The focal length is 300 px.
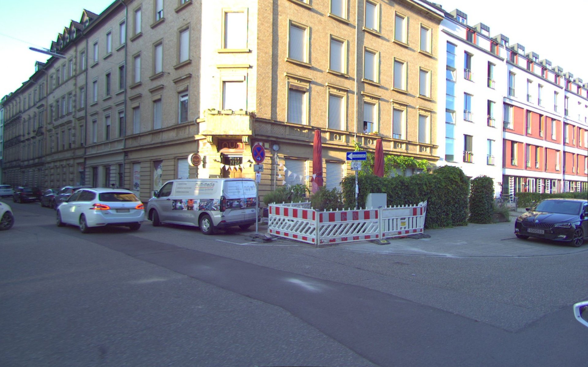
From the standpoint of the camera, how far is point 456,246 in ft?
28.2

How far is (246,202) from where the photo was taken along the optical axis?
10.7m

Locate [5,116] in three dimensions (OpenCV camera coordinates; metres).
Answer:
(-49.24, -11.20, 51.14)

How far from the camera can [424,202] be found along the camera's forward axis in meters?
11.9

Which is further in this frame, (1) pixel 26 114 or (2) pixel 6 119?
(2) pixel 6 119

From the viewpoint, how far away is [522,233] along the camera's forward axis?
10871 millimetres

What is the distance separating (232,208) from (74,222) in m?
5.36

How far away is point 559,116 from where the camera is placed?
37961mm

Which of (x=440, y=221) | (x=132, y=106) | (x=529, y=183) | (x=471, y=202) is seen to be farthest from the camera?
(x=529, y=183)

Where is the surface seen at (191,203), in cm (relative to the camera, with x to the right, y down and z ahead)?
(-373, 61, 1076)

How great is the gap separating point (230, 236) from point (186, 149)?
9569 millimetres

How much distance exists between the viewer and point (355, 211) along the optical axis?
29.6 ft

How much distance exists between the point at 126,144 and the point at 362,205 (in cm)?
1912

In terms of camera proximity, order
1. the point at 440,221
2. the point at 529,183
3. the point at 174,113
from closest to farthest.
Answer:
the point at 440,221
the point at 174,113
the point at 529,183

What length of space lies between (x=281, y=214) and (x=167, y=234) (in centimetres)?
382

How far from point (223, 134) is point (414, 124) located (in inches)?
598

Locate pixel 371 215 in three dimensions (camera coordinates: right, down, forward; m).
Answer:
(2.29, 0.86, 9.22)

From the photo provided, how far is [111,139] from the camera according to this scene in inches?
950

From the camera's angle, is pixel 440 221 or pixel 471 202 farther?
pixel 471 202

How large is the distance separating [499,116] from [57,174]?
46.0 meters

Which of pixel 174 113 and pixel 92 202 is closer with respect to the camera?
pixel 92 202

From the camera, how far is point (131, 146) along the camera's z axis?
2142 cm

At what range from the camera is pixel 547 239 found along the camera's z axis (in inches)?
399
